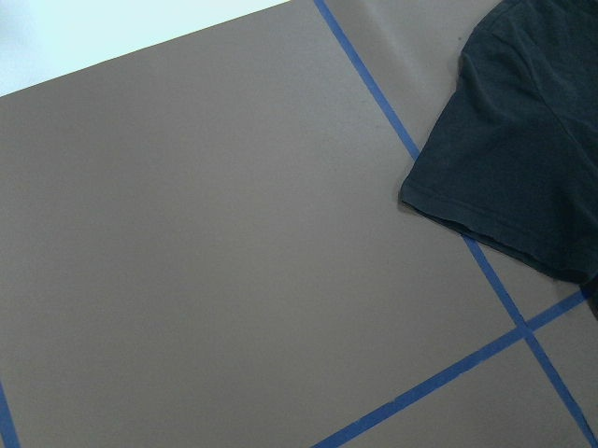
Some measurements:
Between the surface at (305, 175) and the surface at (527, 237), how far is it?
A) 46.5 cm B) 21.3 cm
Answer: B)
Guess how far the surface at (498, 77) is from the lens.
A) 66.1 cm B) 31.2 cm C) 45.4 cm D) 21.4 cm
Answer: C)
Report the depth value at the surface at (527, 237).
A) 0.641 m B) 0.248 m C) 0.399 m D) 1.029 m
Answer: C)
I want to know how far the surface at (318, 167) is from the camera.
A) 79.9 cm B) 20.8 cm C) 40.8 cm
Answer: C)
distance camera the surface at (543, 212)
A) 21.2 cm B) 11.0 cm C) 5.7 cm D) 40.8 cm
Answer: D)
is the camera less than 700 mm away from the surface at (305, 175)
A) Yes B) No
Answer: A)
